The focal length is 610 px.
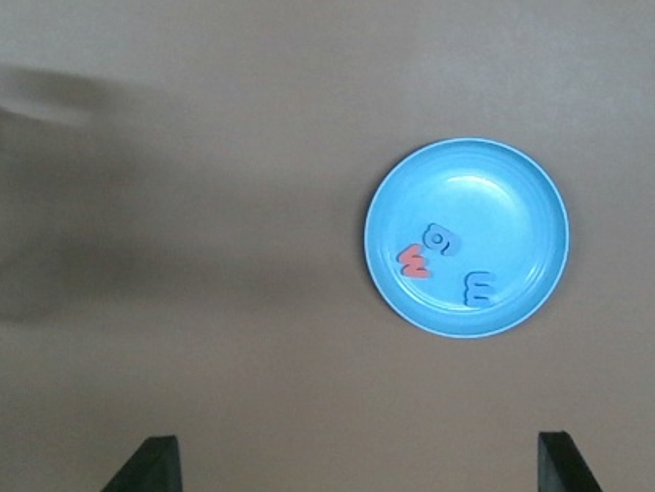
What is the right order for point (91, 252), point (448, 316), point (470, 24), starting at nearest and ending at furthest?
point (470, 24)
point (448, 316)
point (91, 252)

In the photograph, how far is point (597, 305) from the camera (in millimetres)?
596

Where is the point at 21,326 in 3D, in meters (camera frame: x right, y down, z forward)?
(-0.318, 0.083, 0.679)

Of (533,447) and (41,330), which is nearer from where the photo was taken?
(533,447)

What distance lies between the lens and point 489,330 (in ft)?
1.943

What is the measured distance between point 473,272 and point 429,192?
0.092m

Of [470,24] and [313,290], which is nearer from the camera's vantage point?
[470,24]

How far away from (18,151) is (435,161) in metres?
0.416

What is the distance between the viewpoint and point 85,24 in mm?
605

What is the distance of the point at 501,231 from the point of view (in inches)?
23.18

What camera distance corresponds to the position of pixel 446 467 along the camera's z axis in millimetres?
653

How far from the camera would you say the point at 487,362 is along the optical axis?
623mm

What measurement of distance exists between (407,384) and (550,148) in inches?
11.14

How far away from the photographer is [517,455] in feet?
2.100

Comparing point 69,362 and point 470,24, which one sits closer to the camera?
point 470,24

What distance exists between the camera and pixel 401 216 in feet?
1.956

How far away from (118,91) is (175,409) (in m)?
0.334

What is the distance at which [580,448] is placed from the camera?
2.067 ft

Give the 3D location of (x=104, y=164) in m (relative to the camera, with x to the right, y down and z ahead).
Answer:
(-0.220, -0.082, 0.631)

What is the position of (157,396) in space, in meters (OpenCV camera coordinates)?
(-0.178, 0.160, 0.677)

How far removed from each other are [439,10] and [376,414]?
41.5cm

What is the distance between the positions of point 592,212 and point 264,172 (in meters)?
0.329

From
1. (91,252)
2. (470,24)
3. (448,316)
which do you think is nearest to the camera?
(470,24)
